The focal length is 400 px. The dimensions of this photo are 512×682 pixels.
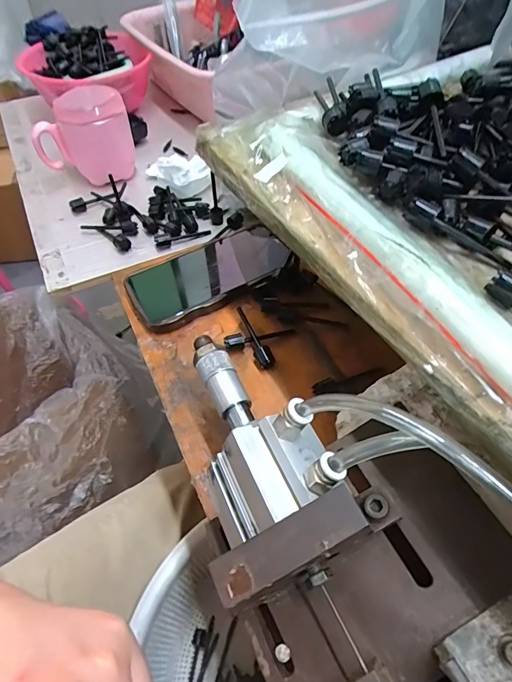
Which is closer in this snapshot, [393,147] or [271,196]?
[393,147]

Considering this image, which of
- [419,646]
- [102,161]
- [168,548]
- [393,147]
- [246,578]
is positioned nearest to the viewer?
[246,578]

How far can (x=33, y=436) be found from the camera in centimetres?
61.4

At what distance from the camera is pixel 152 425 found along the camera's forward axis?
795 millimetres

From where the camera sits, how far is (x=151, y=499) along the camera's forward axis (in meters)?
0.456

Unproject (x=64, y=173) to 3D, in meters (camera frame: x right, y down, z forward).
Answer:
(-0.248, -0.217, 0.524)

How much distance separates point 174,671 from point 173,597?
8.1 centimetres

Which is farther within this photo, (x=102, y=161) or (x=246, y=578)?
(x=102, y=161)

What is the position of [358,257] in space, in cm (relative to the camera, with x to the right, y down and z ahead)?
(5.6, -4.6, 22.0)

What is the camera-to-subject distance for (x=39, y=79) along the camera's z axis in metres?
0.534

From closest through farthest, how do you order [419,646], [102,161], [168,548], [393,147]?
1. [419,646]
2. [393,147]
3. [168,548]
4. [102,161]

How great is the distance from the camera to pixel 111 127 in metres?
0.482

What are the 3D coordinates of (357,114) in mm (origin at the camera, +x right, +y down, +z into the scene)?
(70, -157, 280)

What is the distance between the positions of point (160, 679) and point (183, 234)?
0.469 meters

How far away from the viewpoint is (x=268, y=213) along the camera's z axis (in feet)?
0.894

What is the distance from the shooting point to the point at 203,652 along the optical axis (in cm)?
46.1

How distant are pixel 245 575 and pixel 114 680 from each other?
7.2cm

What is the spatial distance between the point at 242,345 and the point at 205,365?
92mm

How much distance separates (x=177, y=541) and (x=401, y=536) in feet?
0.941

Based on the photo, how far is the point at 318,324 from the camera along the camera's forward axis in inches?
14.62

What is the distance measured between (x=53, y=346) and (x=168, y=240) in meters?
0.423

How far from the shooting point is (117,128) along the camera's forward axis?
0.488 meters

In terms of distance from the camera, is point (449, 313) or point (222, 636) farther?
point (222, 636)
